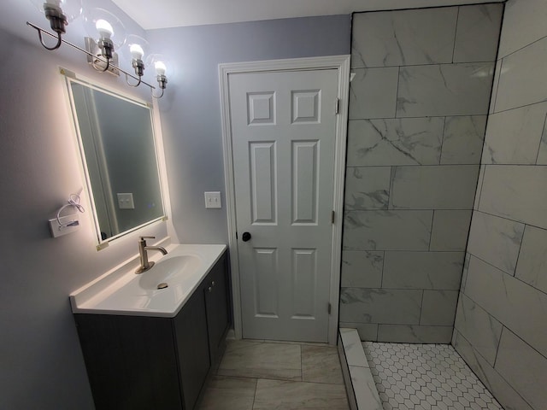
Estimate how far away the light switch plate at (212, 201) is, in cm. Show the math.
Edge pixels: (212, 191), (212, 208)
True size ≈ 12.9 cm
Apparent size = 208 − 191 = 17 px
Focal length ≈ 220 px
Distance = focal length × true size / apparent size = 220 × 12.9 / 17 = 166.9 cm
